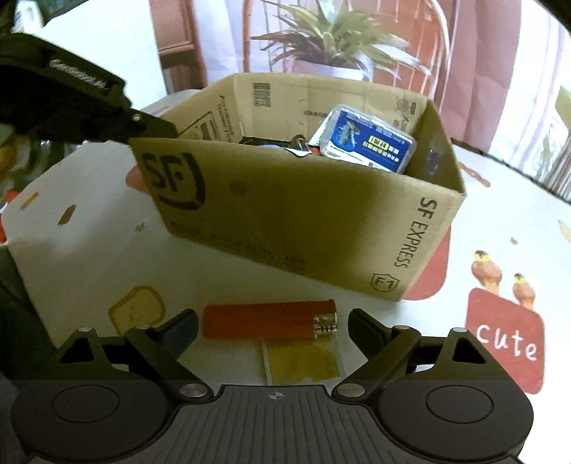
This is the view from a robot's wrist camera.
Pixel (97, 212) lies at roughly 268 millimetres from the camera.
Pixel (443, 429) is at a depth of 37 millimetres.
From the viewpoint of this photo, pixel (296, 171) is 124 millimetres away.
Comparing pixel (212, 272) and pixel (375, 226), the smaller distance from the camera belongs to pixel (375, 226).
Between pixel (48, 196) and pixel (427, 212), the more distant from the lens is pixel (48, 196).
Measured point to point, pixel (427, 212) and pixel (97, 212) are 325 millimetres apart.
